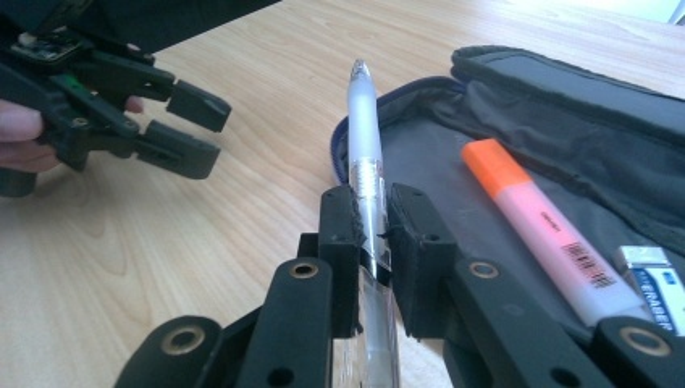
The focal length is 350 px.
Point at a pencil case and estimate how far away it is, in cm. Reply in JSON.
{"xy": [590, 130], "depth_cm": 20.5}
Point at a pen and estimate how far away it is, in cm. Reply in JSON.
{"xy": [377, 316], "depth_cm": 8.3}
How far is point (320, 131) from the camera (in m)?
0.272
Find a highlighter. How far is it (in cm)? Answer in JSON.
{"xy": [600, 296], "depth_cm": 14.9}
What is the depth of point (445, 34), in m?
0.362
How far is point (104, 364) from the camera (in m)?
0.168
